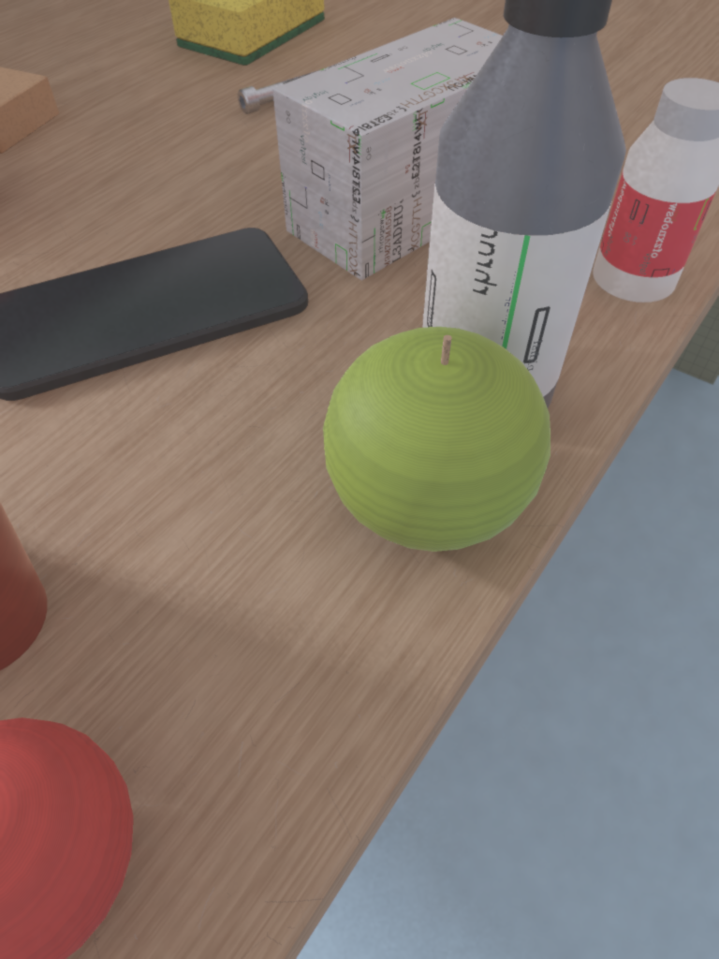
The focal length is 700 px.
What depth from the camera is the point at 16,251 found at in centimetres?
38.8

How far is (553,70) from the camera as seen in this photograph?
7.99 inches

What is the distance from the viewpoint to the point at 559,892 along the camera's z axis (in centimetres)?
82.8

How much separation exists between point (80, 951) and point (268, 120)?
1.551ft

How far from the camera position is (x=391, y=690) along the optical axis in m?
0.234

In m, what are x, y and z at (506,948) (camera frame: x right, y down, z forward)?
(0.167, 0.530, 0.795)

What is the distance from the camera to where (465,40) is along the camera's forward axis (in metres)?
0.370

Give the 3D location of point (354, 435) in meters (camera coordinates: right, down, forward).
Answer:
(-0.002, -0.014, 0.225)

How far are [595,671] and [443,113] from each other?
0.848 metres

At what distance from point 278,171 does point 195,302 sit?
0.468 feet

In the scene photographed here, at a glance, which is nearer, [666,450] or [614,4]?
[614,4]

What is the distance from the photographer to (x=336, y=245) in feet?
1.211

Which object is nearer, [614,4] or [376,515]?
[376,515]

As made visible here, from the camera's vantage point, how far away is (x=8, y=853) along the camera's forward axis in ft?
0.510

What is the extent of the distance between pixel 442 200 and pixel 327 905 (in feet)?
0.754

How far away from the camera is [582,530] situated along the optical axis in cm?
114.2

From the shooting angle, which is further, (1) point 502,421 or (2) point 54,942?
(1) point 502,421
